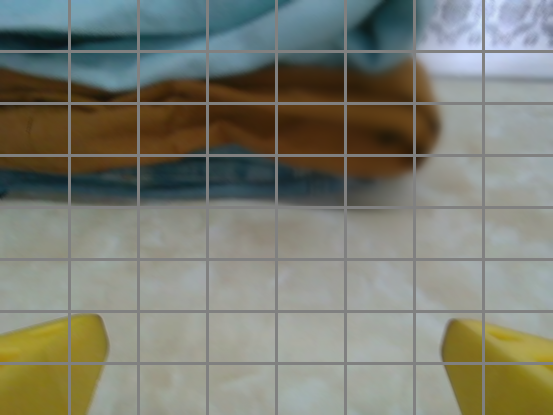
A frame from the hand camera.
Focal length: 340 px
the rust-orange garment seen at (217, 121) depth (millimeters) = 210
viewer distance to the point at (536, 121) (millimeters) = 331
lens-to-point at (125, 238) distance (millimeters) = 231
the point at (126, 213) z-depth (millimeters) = 250
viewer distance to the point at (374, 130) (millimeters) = 199
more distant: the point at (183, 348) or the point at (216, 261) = point at (216, 261)
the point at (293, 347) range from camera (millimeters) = 173
